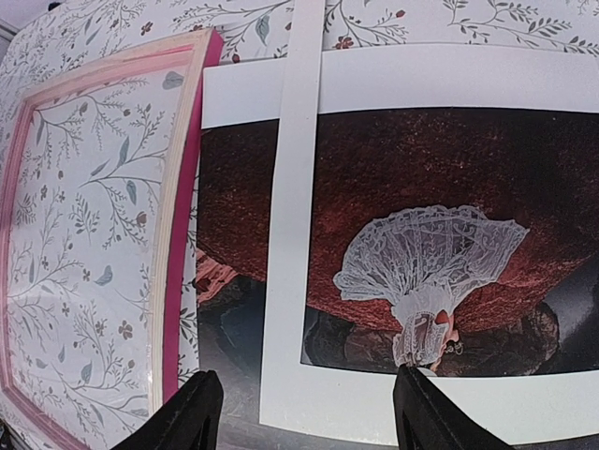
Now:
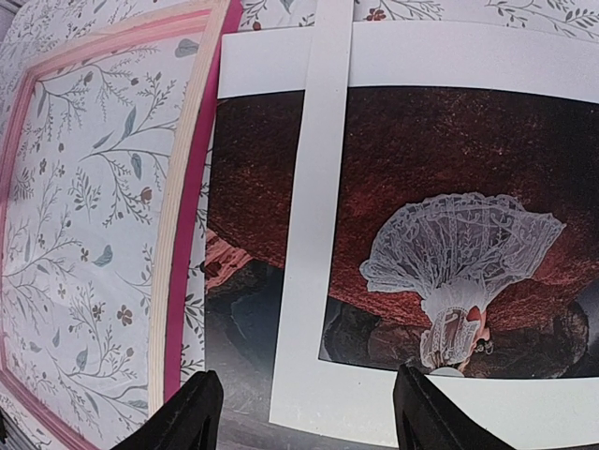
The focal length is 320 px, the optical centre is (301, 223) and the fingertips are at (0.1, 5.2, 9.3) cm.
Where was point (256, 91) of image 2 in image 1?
[236, 121]
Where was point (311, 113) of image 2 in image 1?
[285, 140]
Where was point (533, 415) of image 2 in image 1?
[510, 411]
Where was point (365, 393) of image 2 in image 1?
[345, 393]
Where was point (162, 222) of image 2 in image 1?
[156, 243]
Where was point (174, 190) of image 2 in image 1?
[166, 214]
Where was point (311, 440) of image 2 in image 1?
[299, 439]
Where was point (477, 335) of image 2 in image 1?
[446, 336]
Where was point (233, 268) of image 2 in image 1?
[221, 283]
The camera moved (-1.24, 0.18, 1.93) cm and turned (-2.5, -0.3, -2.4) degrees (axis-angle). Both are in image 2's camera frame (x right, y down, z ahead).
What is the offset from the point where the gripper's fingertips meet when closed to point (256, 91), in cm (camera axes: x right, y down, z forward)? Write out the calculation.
Same point in image 1: (236, 121)
Lens distortion: small
Without the rotation = (236, 121) rotated by (2.5, 0.3, 2.4) degrees = (241, 103)
Disparity in x = 241 - 256 = -15 px
Pixels from centre = 241 - 301 = -60 px
Depth = (focal length * move right - pixels from centre * move ahead) / disparity = (320 * (-1.24) - (-60) * 1.93) / (-15) = (-396.8 - (-115.8)) / (-15) = -281 / (-15) = 18.7 cm
Right of the camera: about -2.8 cm
Down from the camera: about -8.2 cm
From the fingertips = (right, down, depth) - fingertips = (-2.8, -8.2, 18.7) - (0.1, 5.2, 9.3) = (-2.9, -13.4, 9.4) cm
Between the fingers? no
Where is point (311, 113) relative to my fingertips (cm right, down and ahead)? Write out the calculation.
Same point in image 1: (285, 140)
Lens distortion: small
Without the rotation = (285, 140) rotated by (2.5, 0.3, 2.4) degrees = (290, 124)
Disparity in x = 290 - 311 = -21 px
Pixels from centre = 290 - 301 = -11 px
Depth = (focal length * move right - pixels from centre * move ahead) / disparity = (320 * (-1.24) - (-11) * 1.93) / (-21) = (-396.8 - (-21.23)) / (-21) = -375.57 / (-21) = 17.9 cm
Right of the camera: about 0.6 cm
Down from the camera: about -6.4 cm
From the fingertips = (right, down, depth) - fingertips = (0.6, -6.4, 17.9) - (0.1, 5.2, 9.3) = (0.5, -11.6, 8.6) cm
Between the fingers? no
